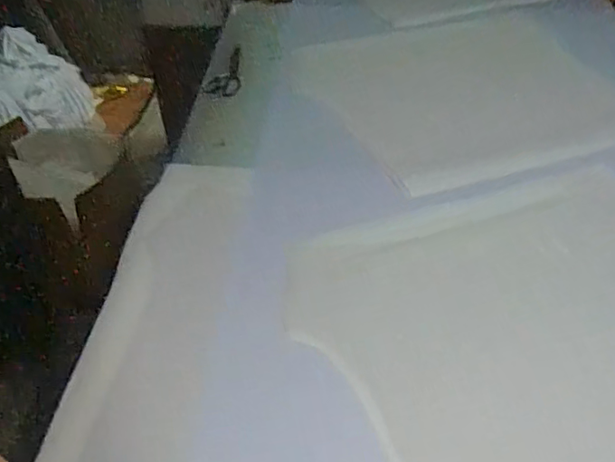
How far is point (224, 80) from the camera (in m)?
1.217
